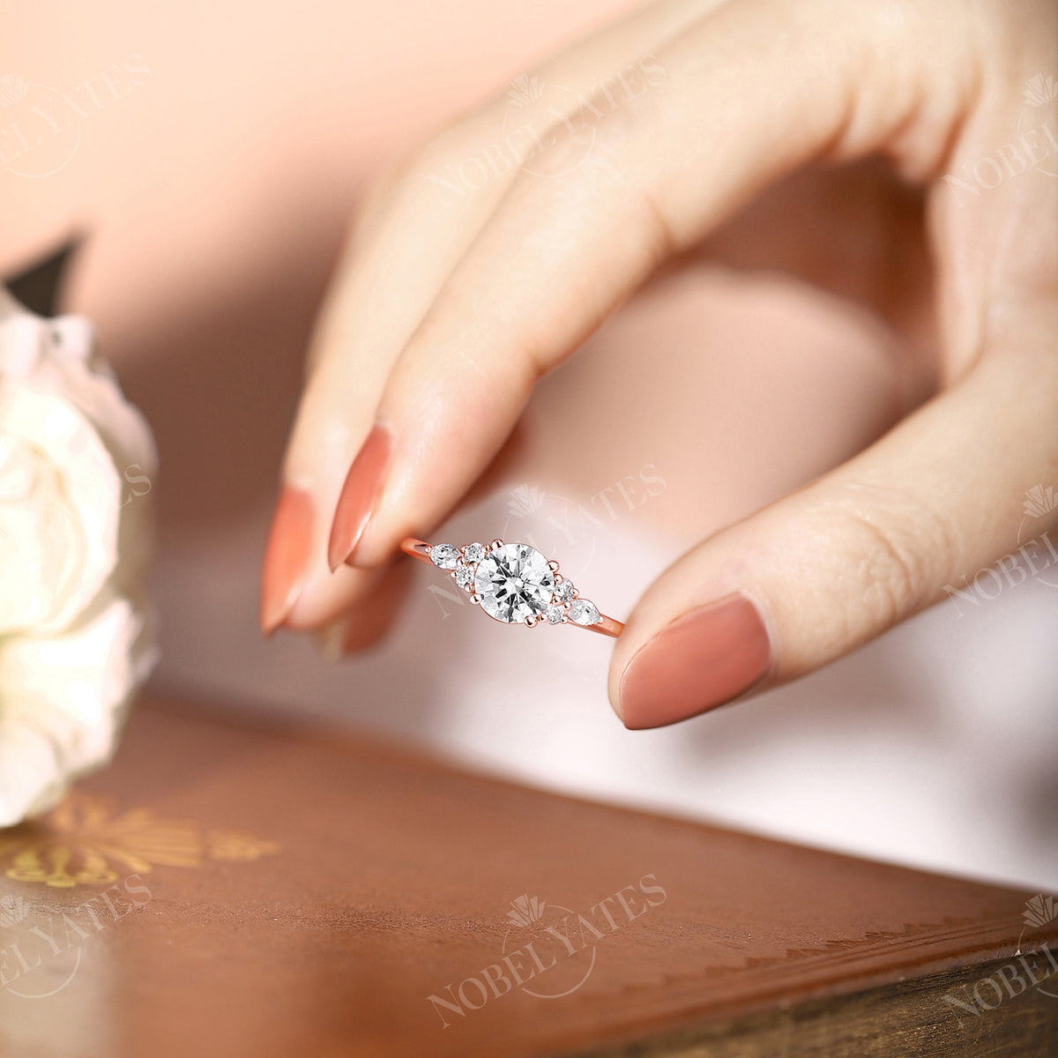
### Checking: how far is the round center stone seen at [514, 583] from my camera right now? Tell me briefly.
It's 125 millimetres away.

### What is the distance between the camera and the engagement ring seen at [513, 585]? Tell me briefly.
Estimated at 125 millimetres.

